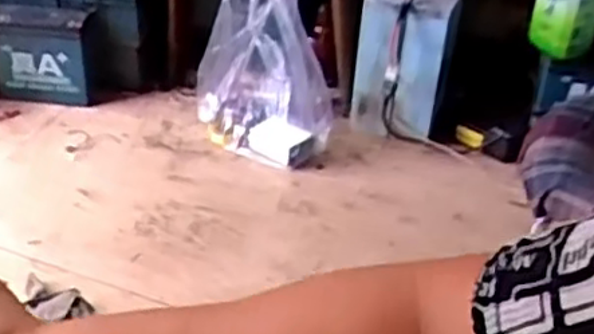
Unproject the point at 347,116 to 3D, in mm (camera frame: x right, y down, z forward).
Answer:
(100, -100, 1648)

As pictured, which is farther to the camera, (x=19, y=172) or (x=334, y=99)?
(x=334, y=99)

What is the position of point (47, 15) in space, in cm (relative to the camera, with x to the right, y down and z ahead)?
(-46.9, -28.6, 153.6)

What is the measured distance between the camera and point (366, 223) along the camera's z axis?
1.372 m

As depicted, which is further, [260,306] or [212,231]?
[212,231]

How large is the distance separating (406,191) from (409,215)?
0.074m

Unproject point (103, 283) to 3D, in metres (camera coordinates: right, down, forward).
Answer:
(-0.283, 0.171, 1.190)

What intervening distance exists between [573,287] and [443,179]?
3.937 feet

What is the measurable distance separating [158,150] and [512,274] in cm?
121.0

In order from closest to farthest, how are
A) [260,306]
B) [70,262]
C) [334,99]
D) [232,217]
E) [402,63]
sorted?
1. [260,306]
2. [70,262]
3. [232,217]
4. [402,63]
5. [334,99]

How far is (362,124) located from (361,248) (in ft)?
1.248

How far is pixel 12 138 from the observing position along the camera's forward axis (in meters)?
1.507

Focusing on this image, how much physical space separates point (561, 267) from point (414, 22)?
1.237 metres

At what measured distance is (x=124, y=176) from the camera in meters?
1.444

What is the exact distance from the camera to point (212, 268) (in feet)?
4.019

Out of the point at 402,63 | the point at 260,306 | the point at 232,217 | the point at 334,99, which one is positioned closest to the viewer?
the point at 260,306

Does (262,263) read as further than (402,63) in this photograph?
No

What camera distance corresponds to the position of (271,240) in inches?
51.43

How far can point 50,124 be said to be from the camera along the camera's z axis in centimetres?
153.0

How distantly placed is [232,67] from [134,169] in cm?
27.1

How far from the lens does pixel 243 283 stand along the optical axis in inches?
47.22

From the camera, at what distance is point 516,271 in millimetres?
346

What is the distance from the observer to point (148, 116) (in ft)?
5.324
